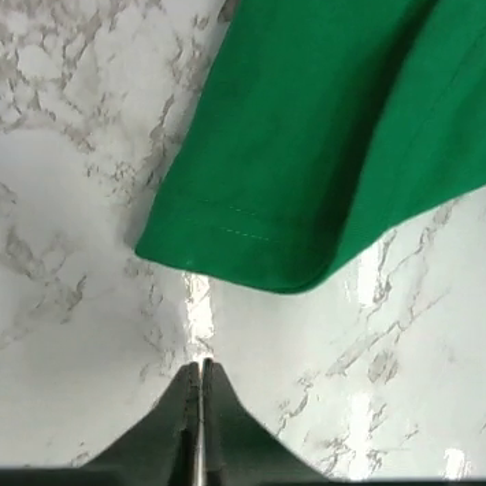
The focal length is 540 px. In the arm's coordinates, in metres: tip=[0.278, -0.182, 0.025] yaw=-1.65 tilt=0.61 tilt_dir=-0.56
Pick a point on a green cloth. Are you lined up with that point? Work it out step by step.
Green cloth: pixel (363, 101)
Going straight down, the gripper lands at: (183, 355)
Gap right in the image ~ 0.046 m
Gap up in the image ~ 0.072 m
Image right, in the arm's axes = (cos(yaw), sin(yaw)) = (cos(-1.65), sin(-1.65)) = (-0.079, -0.997)
Image up, in the arm's axes = (-sin(yaw), cos(yaw)) = (0.997, -0.079)
Move = gap right * image right + gap up * image up = 0.046 * (-0.079, -0.997) + 0.072 * (0.997, -0.079) = (0.068, -0.052) m
Target = tip + move = (0.278, -0.182) + (0.068, -0.052) = (0.346, -0.234) m
Distance to move = sqrt(0.068**2 + (-0.052)**2) = 0.086 m
Lined up (within 0.02 m)? 0.086 >= 0.02, so no
